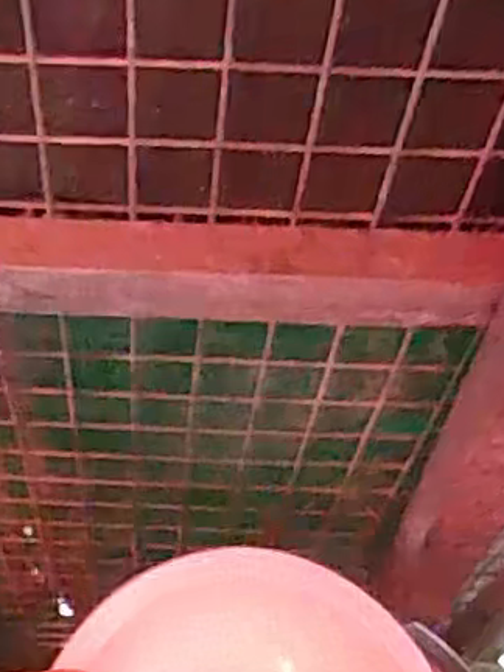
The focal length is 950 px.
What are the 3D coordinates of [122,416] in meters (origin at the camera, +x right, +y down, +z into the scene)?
(-0.077, 0.047, 0.561)

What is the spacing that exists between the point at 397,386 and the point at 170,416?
0.131 meters

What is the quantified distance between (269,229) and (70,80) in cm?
10.7

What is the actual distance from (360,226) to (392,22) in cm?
10.0

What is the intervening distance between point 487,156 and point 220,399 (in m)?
0.209

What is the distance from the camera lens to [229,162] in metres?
0.400

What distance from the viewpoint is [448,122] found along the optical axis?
38.7 cm

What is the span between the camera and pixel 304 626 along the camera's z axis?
449mm

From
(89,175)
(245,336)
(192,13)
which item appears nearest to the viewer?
(192,13)

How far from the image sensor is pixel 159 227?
0.419m

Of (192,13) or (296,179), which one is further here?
(296,179)

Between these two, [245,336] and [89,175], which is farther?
[245,336]

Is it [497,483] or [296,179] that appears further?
[497,483]

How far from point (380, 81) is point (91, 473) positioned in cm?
34.3

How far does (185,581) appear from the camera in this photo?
1.396 ft

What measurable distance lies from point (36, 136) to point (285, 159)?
10.0 centimetres

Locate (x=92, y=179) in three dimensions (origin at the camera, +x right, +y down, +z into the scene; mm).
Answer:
(-67, -64, 405)

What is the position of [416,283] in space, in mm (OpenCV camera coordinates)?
(68, -21, 418)

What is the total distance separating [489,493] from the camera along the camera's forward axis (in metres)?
0.492

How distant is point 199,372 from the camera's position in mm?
521

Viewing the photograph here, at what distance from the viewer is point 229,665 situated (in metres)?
0.452

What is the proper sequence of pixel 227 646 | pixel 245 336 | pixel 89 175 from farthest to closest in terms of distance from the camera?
pixel 245 336, pixel 227 646, pixel 89 175

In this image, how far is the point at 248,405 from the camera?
1.803ft
